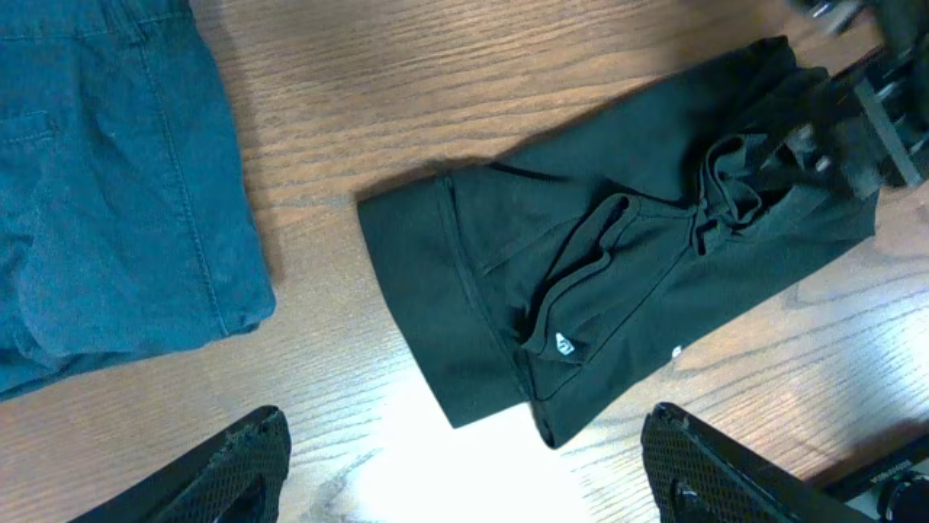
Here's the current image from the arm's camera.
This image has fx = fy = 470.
[INFO] lateral move to align with the fabric near (572, 254) (mm; use signs: + is left): -82
[INFO] lens-to-fabric near (572, 254) distance (mm): 370
